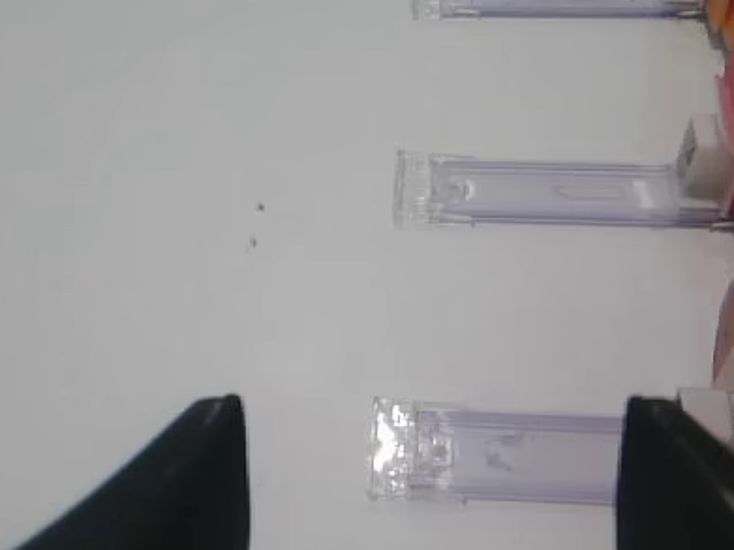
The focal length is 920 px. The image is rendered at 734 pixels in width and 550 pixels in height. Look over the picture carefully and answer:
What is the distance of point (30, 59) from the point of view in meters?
0.50

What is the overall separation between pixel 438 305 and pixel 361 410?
0.06 metres

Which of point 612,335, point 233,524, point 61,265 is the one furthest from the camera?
point 61,265

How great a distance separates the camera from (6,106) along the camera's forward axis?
47.8 centimetres

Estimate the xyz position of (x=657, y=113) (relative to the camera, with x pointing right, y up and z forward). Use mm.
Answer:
(142, 79, 438)

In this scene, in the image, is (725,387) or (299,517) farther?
(299,517)

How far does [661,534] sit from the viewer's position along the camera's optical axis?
100mm

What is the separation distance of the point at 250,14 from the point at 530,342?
0.819ft

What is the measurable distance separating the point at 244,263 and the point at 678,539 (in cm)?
32.8

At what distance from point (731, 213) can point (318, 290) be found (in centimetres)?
18.1

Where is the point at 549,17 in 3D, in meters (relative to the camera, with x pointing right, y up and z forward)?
(0.097, 0.138, 0.481)

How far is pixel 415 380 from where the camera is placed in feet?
1.22

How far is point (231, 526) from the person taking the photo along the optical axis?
0.375 feet

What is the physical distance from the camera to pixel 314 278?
40.3 cm

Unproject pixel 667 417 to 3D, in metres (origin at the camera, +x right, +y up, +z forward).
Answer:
(0.035, -0.017, 0.108)

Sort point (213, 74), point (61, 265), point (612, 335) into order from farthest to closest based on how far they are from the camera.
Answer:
point (213, 74), point (61, 265), point (612, 335)

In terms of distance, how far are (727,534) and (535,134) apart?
1.210 ft

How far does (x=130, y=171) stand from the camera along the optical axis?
0.45 m

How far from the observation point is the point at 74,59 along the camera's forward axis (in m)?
0.49

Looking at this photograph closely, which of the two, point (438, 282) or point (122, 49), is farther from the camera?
point (122, 49)

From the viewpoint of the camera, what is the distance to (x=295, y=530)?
0.34 metres

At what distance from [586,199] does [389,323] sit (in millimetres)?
109

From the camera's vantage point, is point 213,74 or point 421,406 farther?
point 213,74
